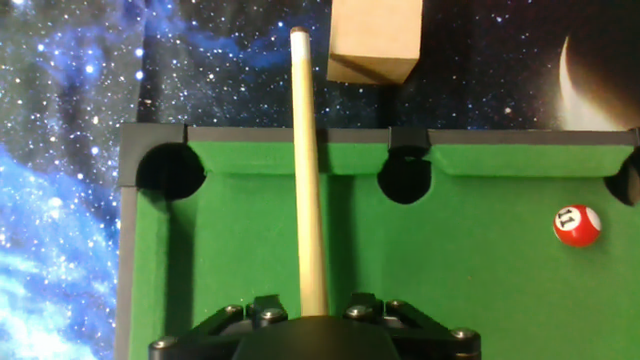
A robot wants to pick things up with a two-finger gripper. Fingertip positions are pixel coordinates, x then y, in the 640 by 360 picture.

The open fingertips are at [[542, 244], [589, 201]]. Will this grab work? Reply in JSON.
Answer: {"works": true}

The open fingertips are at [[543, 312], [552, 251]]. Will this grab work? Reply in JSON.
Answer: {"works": false, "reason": "misses"}

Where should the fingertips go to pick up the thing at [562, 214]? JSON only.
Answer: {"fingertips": [[566, 262], [567, 188]]}

